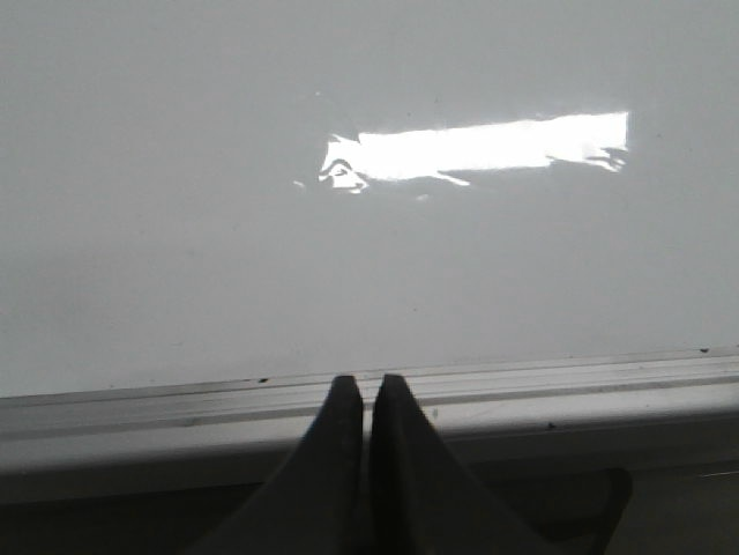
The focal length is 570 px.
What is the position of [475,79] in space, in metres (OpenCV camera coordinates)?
(0.037, -0.062, 0.201)

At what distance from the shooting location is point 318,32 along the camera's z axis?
20.0 centimetres

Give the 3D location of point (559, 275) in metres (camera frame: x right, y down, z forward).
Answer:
(0.061, 0.007, 0.185)

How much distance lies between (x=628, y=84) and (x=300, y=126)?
4.68 inches

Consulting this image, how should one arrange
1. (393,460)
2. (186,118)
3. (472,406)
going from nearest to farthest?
(393,460) → (472,406) → (186,118)

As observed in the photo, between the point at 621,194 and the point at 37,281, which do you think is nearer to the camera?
the point at 37,281

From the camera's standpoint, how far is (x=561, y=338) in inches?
7.07

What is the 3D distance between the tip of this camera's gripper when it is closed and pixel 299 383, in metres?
0.055

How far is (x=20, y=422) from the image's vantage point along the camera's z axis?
0.155 m

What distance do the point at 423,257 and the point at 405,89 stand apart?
0.060 metres

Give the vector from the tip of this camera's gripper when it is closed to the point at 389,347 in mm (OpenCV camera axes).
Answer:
(6, -5, 57)

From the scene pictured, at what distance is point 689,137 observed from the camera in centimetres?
20.4

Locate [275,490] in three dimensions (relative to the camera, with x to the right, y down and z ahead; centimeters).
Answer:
(-1.2, 3.0, 7.3)

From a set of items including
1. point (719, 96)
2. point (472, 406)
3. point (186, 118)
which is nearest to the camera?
point (472, 406)

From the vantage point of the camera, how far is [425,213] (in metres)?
0.186

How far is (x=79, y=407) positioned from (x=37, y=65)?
0.361 feet

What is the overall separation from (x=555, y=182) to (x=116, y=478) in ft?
0.527

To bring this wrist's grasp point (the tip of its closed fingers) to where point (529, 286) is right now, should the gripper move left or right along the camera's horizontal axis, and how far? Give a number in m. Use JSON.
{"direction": "right", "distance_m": 0.051}

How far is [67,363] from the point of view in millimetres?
163

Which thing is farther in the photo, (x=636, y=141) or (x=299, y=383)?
(x=636, y=141)

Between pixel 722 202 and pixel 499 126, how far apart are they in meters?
0.081

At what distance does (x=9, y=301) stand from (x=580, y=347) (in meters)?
0.171

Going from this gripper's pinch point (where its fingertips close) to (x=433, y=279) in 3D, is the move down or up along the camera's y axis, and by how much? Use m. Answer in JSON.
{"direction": "up", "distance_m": 0.025}

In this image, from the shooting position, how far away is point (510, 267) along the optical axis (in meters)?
0.184

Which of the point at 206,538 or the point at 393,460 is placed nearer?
the point at 206,538

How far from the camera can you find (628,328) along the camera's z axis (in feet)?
0.598

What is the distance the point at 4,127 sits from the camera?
179 millimetres
